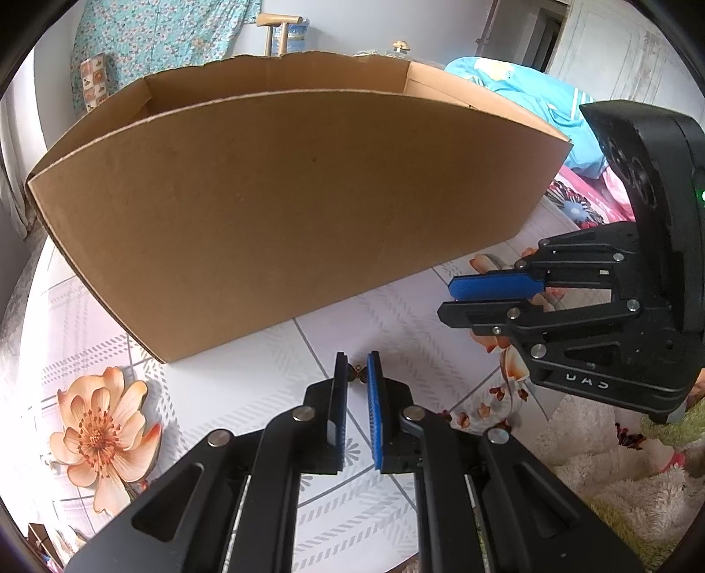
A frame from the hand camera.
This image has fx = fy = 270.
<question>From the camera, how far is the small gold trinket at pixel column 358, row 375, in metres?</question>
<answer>It's 0.132 m away.</answer>
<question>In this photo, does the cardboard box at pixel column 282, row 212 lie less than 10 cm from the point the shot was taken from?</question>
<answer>Yes.</answer>
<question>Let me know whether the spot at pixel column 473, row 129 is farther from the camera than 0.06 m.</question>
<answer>Yes.</answer>
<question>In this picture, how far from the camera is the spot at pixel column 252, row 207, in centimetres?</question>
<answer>7.5 cm, roughly.</answer>
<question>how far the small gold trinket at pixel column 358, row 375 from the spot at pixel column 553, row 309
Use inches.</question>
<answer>Best guess: 7.0 in.</answer>
